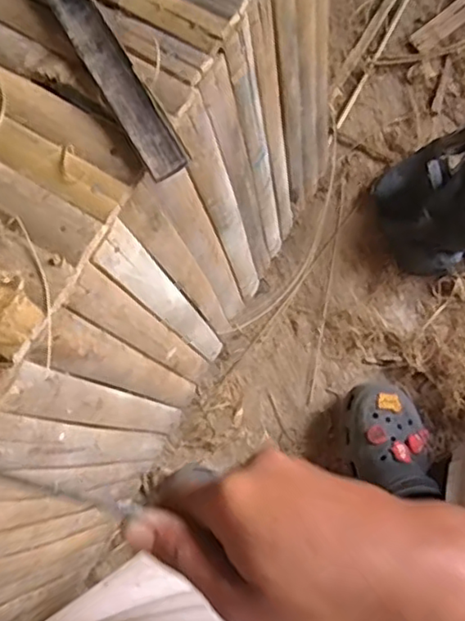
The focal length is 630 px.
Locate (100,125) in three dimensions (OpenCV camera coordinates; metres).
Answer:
(-0.074, -0.106, 0.376)

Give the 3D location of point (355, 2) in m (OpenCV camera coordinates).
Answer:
(0.176, -0.431, 0.884)

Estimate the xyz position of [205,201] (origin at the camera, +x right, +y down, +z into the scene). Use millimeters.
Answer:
(-18, -81, 479)

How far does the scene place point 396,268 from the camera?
31.04 inches

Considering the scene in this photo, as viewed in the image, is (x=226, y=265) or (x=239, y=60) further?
(x=226, y=265)

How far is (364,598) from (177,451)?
1.745 ft

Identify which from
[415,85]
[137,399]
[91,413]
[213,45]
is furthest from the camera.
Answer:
[415,85]

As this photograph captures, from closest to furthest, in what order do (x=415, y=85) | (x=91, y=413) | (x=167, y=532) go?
(x=167, y=532), (x=91, y=413), (x=415, y=85)

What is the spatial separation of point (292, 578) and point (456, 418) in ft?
1.838

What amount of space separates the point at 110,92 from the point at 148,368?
0.245 metres

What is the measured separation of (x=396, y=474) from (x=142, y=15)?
500mm

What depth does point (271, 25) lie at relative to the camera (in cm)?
42.7

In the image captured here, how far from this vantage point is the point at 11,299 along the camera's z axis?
355 mm

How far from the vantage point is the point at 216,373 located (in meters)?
0.772

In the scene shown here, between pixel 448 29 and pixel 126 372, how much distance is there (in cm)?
67.8

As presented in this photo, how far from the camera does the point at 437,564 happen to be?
0.242 metres

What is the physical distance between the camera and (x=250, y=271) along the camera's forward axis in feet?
2.325

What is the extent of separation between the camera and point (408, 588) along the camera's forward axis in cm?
23.8

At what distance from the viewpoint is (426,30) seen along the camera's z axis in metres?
0.860

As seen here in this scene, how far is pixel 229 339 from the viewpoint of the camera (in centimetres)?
78.0

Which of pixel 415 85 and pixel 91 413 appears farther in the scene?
pixel 415 85

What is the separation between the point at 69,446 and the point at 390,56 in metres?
0.682

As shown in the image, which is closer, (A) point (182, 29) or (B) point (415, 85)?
(A) point (182, 29)
